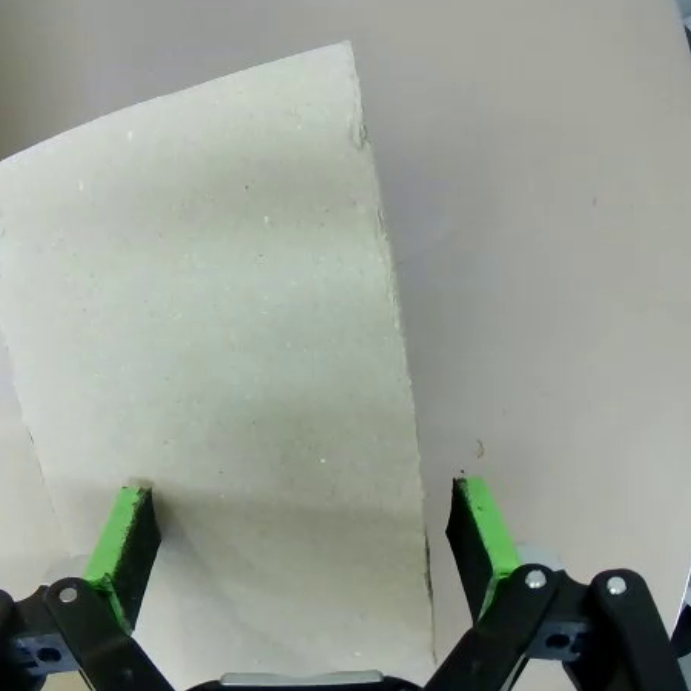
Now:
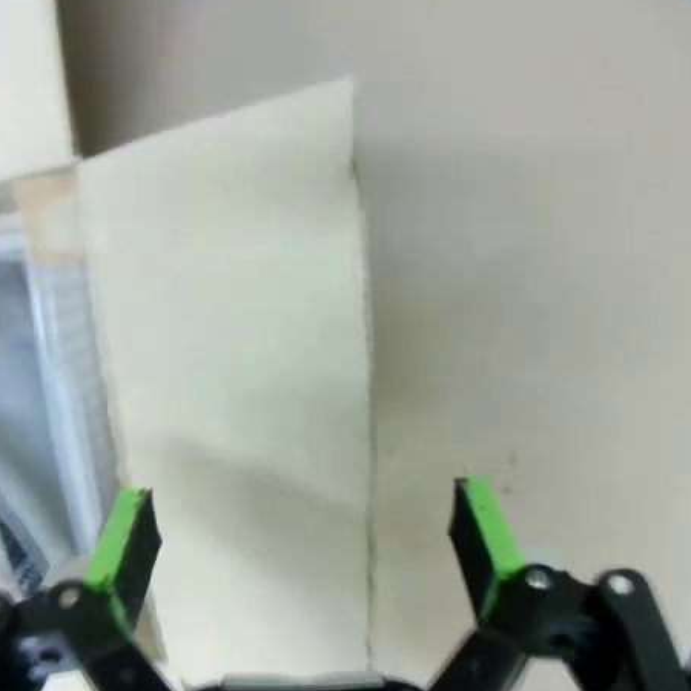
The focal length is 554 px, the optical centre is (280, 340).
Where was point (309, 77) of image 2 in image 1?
[217, 66]
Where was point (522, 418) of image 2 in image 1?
[485, 407]
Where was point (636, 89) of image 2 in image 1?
[563, 51]
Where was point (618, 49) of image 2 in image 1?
[540, 12]
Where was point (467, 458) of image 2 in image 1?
[433, 458]
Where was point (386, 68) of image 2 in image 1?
[300, 49]
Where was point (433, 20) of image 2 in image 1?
out of view
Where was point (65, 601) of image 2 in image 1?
on the gripper
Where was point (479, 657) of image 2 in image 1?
on the gripper
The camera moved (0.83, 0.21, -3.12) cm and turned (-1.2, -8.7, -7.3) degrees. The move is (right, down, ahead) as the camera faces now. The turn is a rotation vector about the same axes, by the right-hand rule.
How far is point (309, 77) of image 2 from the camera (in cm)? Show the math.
Match in image 1: (217, 66)
Lens distortion: too large to triangulate
Depth by eye ≈ 27.5 cm
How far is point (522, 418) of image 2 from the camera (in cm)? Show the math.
Match in image 1: (485, 407)
Lens distortion: too large to triangulate
Depth by eye ≈ 30.4 cm
